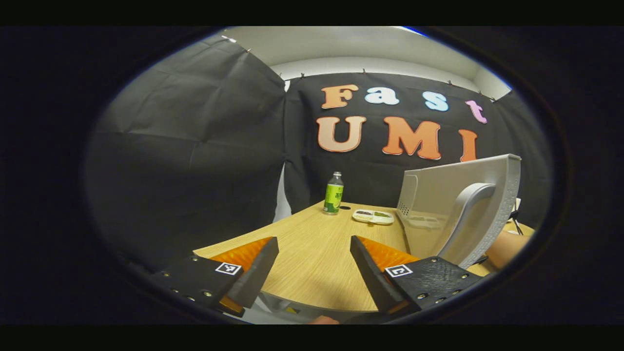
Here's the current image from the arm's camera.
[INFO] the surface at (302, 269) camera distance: 22 cm
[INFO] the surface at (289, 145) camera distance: 118 cm
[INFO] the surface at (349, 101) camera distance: 99 cm
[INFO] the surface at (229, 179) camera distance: 76 cm
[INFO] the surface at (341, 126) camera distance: 99 cm
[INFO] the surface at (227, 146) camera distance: 73 cm
